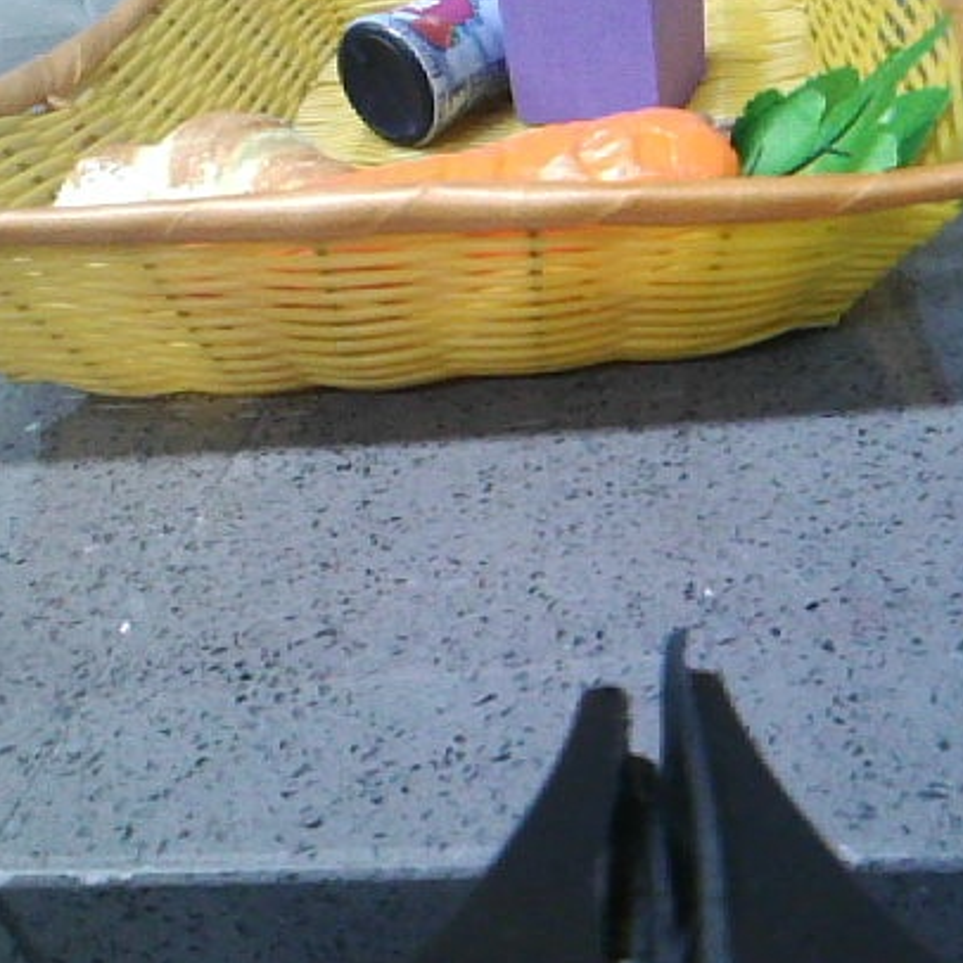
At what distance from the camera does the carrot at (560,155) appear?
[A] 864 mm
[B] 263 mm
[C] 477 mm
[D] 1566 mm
B

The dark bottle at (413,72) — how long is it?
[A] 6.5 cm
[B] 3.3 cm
A

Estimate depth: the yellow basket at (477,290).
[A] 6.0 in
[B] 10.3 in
B

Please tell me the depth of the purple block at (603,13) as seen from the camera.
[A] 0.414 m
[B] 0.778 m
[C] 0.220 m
A

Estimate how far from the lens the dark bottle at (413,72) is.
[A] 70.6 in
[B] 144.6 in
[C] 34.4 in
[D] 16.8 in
D

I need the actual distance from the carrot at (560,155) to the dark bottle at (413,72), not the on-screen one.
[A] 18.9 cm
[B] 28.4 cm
A

